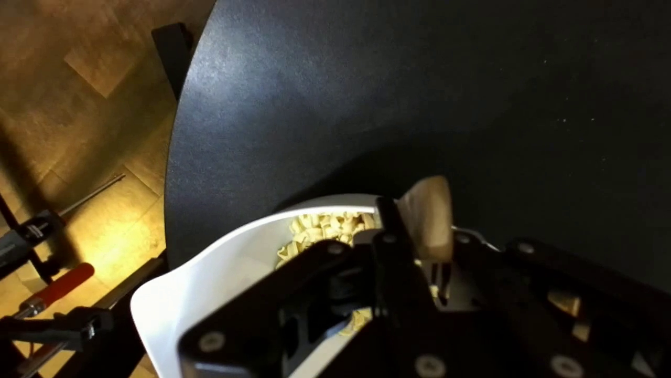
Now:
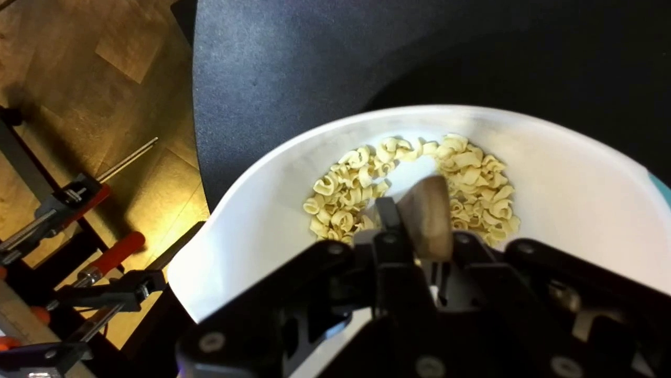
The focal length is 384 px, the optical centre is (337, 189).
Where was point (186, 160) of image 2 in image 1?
[142, 180]
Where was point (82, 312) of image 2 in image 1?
[20, 346]
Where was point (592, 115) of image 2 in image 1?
[514, 216]
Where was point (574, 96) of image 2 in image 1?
[501, 199]
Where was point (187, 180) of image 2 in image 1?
[140, 200]
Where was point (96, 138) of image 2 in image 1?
[48, 145]
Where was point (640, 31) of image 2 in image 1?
[554, 157]
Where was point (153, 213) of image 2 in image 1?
[97, 229]
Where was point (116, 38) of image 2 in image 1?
[88, 50]
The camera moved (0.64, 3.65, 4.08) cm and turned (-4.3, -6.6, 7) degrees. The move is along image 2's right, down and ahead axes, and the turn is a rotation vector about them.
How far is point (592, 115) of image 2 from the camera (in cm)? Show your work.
In image 1: (514, 216)
Lens distortion: small
With the camera's turn undone = (514, 216) rotated by (4.3, 6.6, -7) degrees = (571, 162)
Parallax in y = 162 − 115 = 47 px
Pixels from centre = 162 − 189 = -27 px
Depth = (focal length × move down − pixels from centre × move ahead) / parallax = (384 × 3.65 − (-27) × 4.08) / 47 = (1401.6 − (-110.16)) / 47 = 1511.76 / 47 = 32.2 cm
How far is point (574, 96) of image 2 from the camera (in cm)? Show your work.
In image 1: (501, 199)
Lens distortion: small
With the camera's turn undone = (501, 199) rotated by (4.3, 6.6, -7) degrees = (555, 146)
Parallax in y = 146 − 96 = 50 px
Pixels from centre = 146 − 189 = -43 px
Depth = (focal length × move down − pixels from centre × move ahead) / parallax = (384 × 3.65 − (-43) × 4.08) / 50 = (1401.6 − (-175.44)) / 50 = 1577.04 / 50 = 31.5 cm
